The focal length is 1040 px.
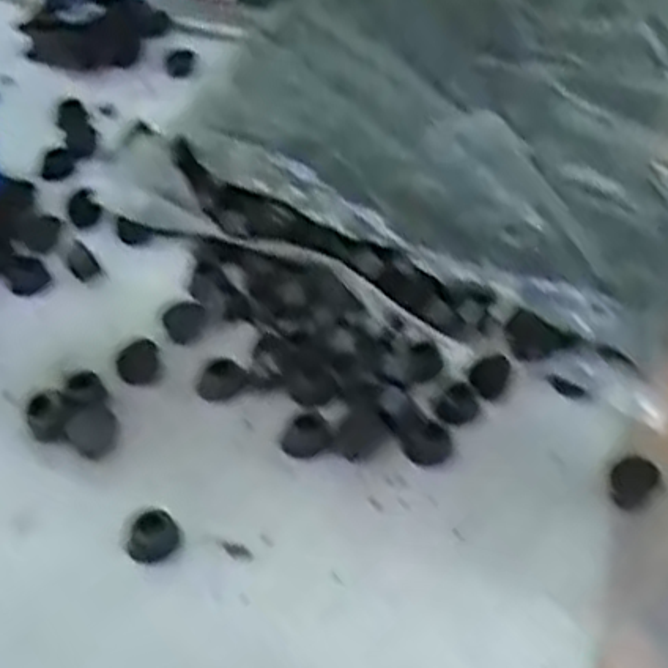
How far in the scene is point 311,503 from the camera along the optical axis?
0.472 m

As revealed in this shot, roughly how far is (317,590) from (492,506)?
91 mm

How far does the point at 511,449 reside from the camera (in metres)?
0.499

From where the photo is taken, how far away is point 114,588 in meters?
0.436

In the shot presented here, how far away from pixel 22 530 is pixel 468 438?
0.693 ft

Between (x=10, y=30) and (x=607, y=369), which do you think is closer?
(x=607, y=369)

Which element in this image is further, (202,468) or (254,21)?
(254,21)

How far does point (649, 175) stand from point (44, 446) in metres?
0.349

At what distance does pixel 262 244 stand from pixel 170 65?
233 millimetres

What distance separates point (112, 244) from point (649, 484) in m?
0.316

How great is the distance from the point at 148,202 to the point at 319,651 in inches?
11.37

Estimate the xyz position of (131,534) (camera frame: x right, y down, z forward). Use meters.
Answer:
(-0.088, 0.087, 0.446)

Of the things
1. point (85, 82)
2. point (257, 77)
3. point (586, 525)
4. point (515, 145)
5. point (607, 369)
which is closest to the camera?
point (586, 525)

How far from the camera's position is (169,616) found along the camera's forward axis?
0.433 m

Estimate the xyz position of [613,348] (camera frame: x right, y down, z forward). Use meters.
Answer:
(0.136, 0.008, 0.513)

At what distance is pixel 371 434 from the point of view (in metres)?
0.498

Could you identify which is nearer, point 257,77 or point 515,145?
point 515,145

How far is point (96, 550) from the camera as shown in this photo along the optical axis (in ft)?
1.471

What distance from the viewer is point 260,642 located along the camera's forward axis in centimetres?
42.7

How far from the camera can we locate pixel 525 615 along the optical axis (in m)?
0.434

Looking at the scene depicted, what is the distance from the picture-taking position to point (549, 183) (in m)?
0.580

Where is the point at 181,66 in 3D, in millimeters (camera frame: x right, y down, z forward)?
(-108, -190, 743)

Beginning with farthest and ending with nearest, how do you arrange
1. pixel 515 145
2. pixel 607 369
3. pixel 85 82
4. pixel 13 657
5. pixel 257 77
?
pixel 85 82
pixel 257 77
pixel 515 145
pixel 607 369
pixel 13 657
